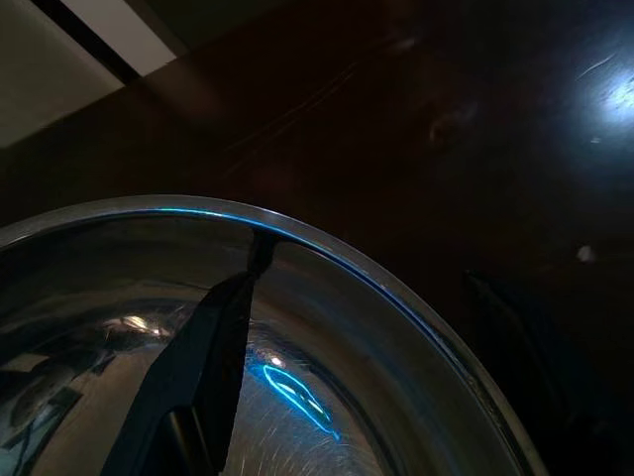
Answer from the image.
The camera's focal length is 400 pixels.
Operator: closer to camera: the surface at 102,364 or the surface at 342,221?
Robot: The surface at 102,364
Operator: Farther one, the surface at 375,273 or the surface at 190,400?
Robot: The surface at 375,273
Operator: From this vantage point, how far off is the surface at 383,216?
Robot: Approximately 164 millimeters
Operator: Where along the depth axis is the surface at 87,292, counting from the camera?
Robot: Approximately 130 millimeters
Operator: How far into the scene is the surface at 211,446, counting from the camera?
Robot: Approximately 80 millimeters
